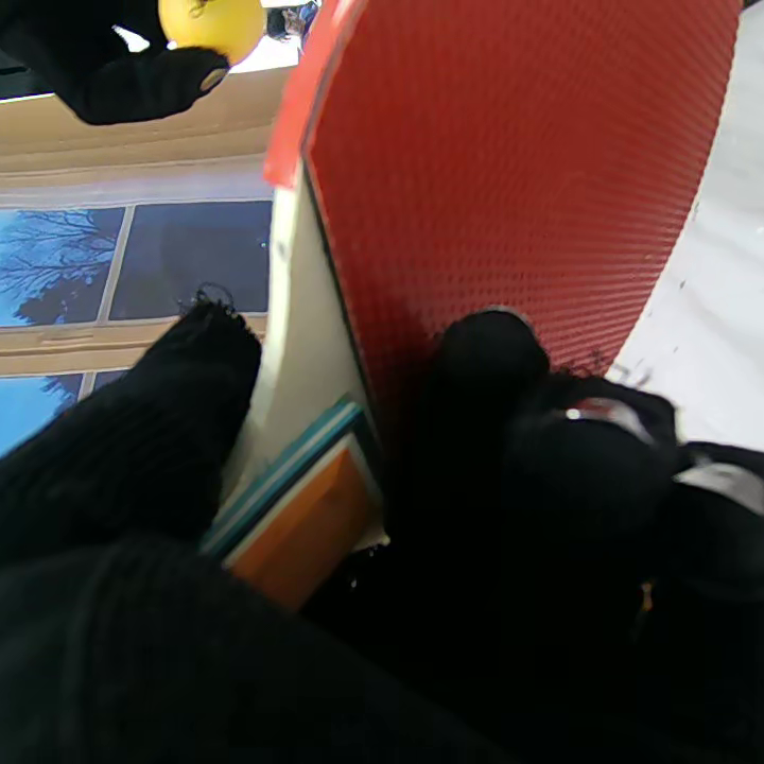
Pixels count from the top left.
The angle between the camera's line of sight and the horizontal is 3 deg.
